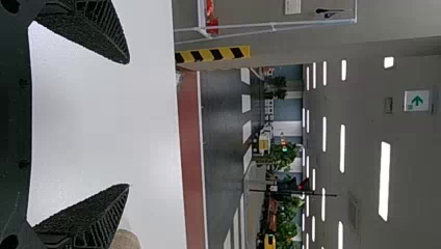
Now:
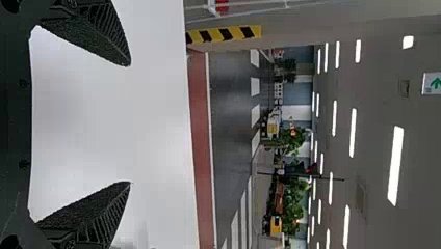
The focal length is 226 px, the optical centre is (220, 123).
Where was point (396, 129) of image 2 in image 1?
[383, 144]
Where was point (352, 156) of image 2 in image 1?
[342, 171]
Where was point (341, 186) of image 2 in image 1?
[334, 202]
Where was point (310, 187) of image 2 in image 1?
[303, 203]
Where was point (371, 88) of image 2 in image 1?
[358, 105]
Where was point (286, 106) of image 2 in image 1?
[277, 122]
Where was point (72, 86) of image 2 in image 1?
[64, 116]
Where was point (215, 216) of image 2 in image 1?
[207, 235]
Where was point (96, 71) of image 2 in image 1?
[88, 100]
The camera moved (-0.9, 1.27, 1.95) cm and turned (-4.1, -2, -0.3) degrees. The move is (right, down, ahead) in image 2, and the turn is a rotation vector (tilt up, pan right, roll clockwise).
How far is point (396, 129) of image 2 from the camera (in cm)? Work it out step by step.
Match in image 1: (383, 144)
Lens distortion: small
Without the rotation = (383, 144) rotated by (4.1, 2, 0.3) degrees = (394, 129)
Parallax in x = 394 - 396 = -2 px, too small to triangulate
Depth ≈ 347.8 cm
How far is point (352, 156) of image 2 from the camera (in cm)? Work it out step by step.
Match in image 1: (342, 171)
Lens distortion: small
Without the rotation = (342, 171) rotated by (4.1, 2, 0.3) degrees = (351, 156)
Parallax in x = 351 - 352 = -1 px, too small to triangulate
Depth ≈ 602.6 cm
